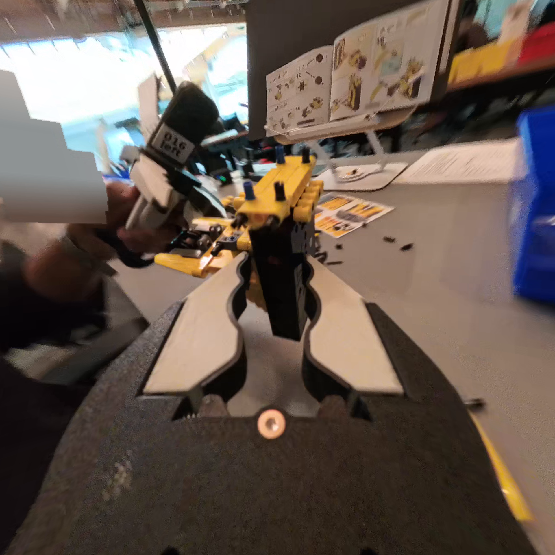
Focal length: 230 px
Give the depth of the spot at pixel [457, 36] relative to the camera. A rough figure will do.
0.33 metres
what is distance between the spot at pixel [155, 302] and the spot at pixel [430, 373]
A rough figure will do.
0.41 metres
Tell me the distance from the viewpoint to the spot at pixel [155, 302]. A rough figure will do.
0.39 metres
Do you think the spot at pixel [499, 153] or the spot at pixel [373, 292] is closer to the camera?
the spot at pixel [373, 292]
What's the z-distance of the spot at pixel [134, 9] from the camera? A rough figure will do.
4.59 metres
